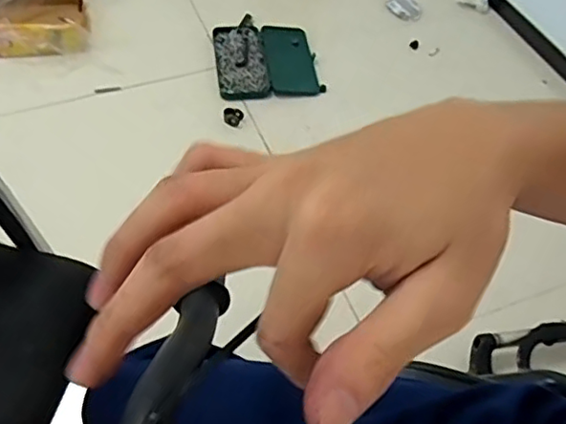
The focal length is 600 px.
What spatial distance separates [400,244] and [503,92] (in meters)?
1.52

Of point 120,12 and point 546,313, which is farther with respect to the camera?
point 120,12

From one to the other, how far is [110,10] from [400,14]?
0.78 metres

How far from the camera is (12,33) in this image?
138.6 cm

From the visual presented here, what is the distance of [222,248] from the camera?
19.3cm

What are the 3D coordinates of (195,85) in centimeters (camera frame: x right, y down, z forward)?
(-20.8, -30.2, 141.2)

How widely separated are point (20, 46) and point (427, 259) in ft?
4.75

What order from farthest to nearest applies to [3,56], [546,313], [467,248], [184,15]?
[184,15]
[3,56]
[546,313]
[467,248]

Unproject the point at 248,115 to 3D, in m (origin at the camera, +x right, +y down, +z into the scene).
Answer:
(-0.082, -0.226, 1.389)

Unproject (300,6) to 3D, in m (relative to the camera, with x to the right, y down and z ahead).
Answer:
(0.047, -0.554, 1.601)

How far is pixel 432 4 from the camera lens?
5.505 ft

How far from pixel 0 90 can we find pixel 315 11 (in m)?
0.82

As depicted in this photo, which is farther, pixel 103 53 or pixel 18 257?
pixel 103 53

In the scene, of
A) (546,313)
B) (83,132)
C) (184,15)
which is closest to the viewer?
(546,313)

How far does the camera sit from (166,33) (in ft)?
4.97

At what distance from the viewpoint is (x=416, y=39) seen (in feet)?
5.24

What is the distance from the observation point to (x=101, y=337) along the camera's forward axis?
0.19 meters

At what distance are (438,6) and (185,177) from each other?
1637mm

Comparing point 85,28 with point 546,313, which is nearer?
point 546,313

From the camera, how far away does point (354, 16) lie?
5.288 ft

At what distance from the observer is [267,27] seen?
1534 mm

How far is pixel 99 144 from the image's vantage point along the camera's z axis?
126.4 centimetres

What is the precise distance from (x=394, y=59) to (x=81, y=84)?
2.579ft
